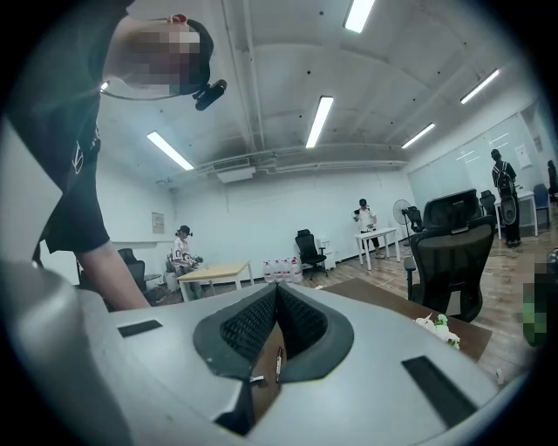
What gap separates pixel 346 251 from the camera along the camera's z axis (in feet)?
11.646

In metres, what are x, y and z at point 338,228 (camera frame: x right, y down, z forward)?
(1.764, 0.255, 3.625)

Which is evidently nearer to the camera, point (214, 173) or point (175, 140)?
point (175, 140)

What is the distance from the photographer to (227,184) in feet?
12.242

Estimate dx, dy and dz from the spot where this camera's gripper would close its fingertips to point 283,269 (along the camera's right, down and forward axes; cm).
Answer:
(14.4, 118.1, 302.5)

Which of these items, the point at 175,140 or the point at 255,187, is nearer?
the point at 175,140

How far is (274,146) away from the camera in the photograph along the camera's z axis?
11.711 feet

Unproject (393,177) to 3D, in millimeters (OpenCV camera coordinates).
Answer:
(4288, -1590, 3819)

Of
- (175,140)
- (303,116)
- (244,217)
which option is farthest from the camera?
(244,217)

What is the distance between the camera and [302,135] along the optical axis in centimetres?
329.5

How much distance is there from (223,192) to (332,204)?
325.3 centimetres

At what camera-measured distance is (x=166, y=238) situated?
309.3cm

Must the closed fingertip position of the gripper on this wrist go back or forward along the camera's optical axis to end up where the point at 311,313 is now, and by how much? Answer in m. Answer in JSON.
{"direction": "back", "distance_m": 0.032}

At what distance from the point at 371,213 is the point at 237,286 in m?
3.320

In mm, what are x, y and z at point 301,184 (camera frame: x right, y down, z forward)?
(678, -1058, 3768)

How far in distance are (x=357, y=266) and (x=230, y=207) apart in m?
3.751

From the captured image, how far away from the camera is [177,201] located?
3647 mm

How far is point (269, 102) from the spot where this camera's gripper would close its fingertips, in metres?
3.166

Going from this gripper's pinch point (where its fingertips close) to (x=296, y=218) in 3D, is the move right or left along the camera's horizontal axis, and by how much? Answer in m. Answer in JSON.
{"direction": "right", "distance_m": 0.503}

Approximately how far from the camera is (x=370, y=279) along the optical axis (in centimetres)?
205.6

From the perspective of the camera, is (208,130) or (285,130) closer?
(208,130)

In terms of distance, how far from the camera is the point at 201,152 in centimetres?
287.5

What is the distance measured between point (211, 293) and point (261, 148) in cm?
401.6

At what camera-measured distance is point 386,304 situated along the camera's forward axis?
0.434 meters

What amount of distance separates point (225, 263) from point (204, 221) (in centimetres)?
137.0

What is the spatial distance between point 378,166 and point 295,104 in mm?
3719

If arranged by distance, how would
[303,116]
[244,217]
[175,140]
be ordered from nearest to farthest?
[175,140]
[303,116]
[244,217]
